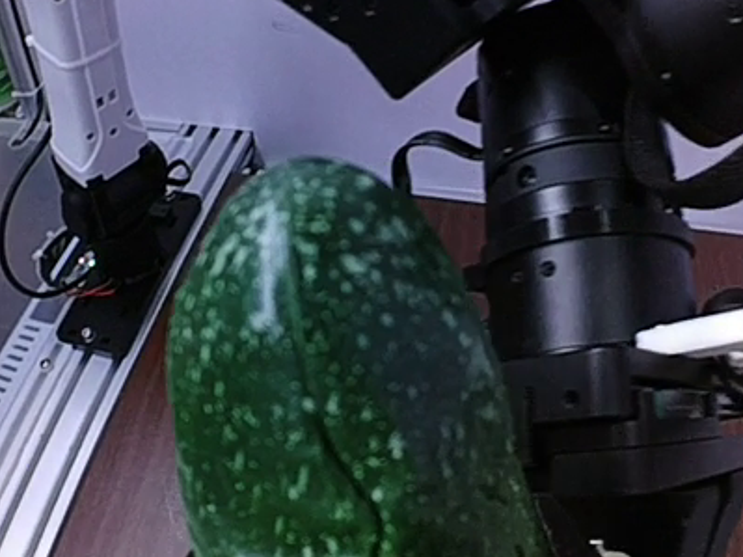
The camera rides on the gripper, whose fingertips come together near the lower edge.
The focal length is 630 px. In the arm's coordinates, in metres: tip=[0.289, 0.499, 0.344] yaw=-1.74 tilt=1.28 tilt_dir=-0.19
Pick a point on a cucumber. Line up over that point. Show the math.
Cucumber: pixel (349, 440)
Where the gripper would land: (403, 529)
Error right in the image ≈ -0.008 m
Error up in the image ≈ -0.006 m, ignoring height (the point only appears above the landing spot because of the viewpoint)
Image right, in the arm's axes = (cos(yaw), sin(yaw)) = (cos(-1.74), sin(-1.74)) = (-0.168, -0.986)
Image up, in the arm's axes = (-sin(yaw), cos(yaw)) = (0.986, -0.168)
Move = error right * image right + error up * image up = -0.008 * (-0.168, -0.986) + (-0.006) * (0.986, -0.168) = (-0.005, 0.009) m
Target = tip + move = (0.289, 0.499) + (-0.005, 0.009) = (0.284, 0.508) m
Length of the move = sqrt((-0.005)^2 + 0.009^2) = 0.010 m
Lined up before the move (within 0.02 m)? 0.010 < 0.02, so yes
